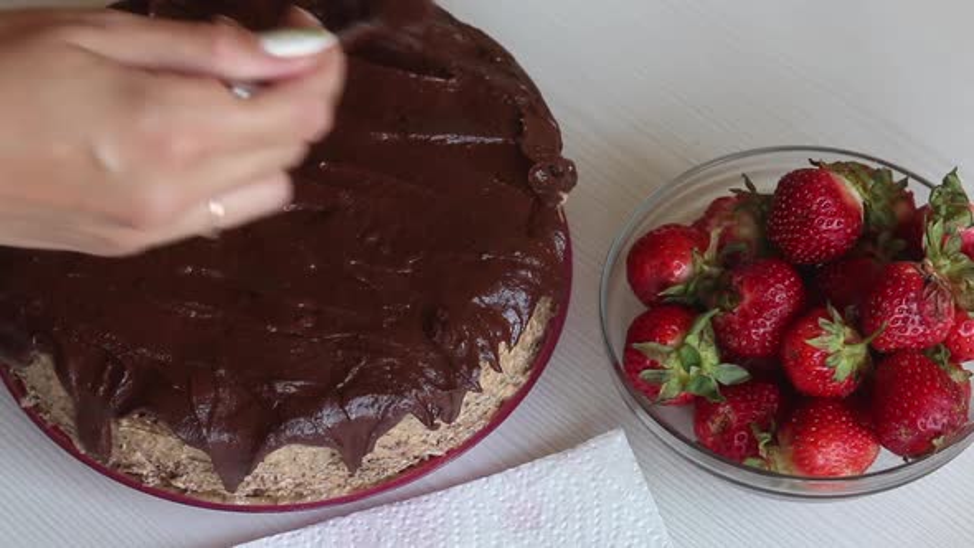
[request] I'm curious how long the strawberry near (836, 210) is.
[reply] ~0.054 meters
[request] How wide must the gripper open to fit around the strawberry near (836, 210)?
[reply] ~0.033 meters
